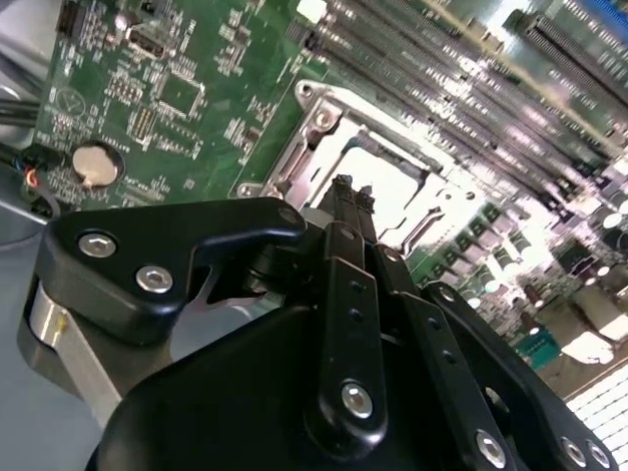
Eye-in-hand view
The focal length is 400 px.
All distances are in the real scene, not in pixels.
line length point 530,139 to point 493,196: 31 millimetres.
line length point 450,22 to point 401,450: 152 millimetres.
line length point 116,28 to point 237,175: 76 millimetres.
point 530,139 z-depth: 176 millimetres.
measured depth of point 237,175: 189 millimetres.
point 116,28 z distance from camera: 155 millimetres.
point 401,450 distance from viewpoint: 66 millimetres.
